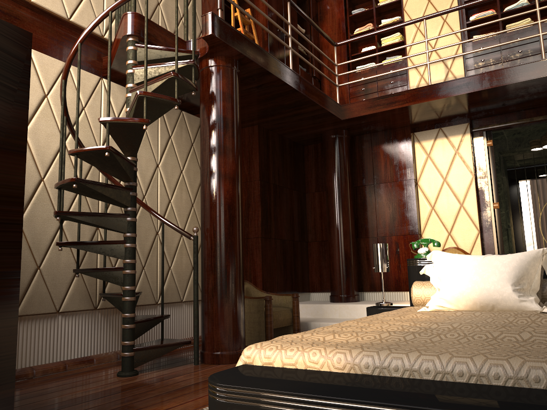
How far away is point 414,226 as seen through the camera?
516cm

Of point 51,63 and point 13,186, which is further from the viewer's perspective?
point 51,63

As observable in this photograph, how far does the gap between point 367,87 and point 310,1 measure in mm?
1418

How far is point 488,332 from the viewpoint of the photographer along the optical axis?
4.36 feet

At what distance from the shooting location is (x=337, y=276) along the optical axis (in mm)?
5154

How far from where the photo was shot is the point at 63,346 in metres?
3.18

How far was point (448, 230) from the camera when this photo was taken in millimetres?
5057

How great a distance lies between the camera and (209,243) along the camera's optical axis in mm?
3332

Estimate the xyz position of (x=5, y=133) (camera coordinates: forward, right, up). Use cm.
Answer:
(174, -98, 26)

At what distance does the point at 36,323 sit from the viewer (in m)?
3.04

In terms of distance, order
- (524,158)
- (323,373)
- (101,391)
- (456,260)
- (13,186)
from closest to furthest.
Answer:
(323,373)
(13,186)
(456,260)
(101,391)
(524,158)

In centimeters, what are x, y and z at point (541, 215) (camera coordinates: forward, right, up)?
(630, 357, -14)

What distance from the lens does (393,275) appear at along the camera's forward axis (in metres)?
5.22

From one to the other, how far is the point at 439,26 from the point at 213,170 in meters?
3.51

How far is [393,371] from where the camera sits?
113cm

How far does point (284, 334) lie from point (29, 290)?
86.1 inches

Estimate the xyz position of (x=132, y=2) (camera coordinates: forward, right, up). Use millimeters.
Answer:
(3273, -972, 1397)

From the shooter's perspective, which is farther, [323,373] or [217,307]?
[217,307]

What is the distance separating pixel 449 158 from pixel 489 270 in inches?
128

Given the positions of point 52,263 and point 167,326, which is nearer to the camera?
point 52,263

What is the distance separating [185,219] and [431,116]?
2791 millimetres

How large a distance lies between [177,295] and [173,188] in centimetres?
95

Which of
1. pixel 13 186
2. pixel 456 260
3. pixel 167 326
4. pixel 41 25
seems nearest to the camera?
pixel 13 186
